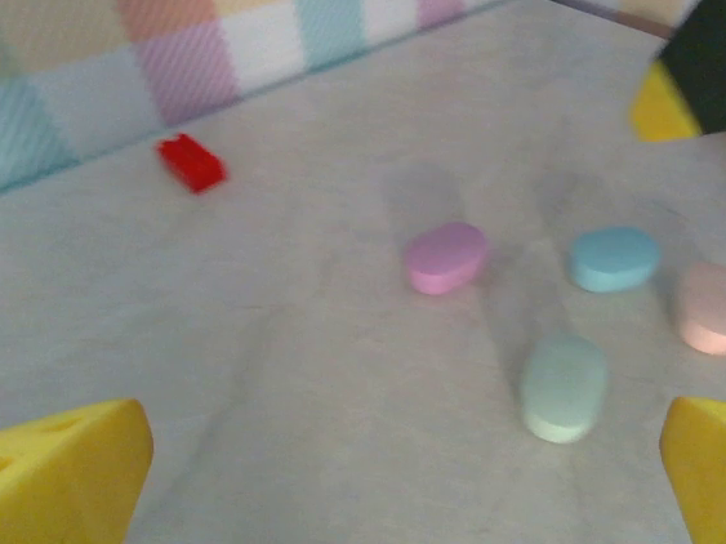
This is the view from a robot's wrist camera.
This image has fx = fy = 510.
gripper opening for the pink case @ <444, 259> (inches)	2.3
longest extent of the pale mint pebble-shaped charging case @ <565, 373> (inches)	2.4
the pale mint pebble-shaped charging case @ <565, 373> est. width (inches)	1.7
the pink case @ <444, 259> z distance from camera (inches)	13.0
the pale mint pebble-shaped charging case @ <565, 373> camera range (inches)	10.9
